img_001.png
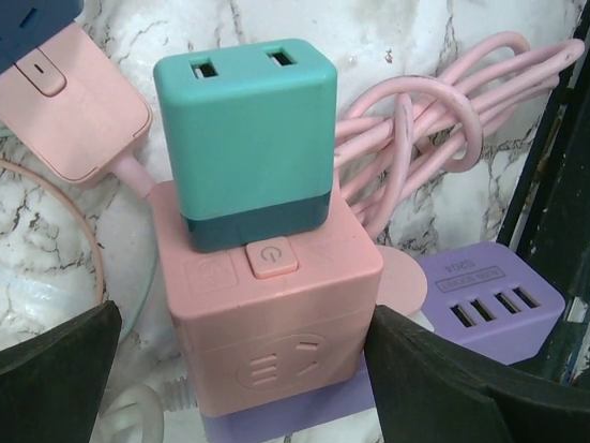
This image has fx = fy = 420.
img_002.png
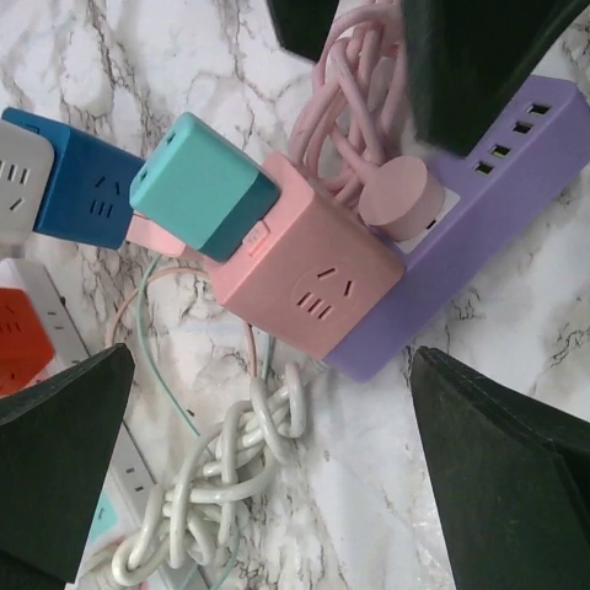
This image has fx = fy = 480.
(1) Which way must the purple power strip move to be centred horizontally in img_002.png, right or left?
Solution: left
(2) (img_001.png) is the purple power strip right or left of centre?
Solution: right
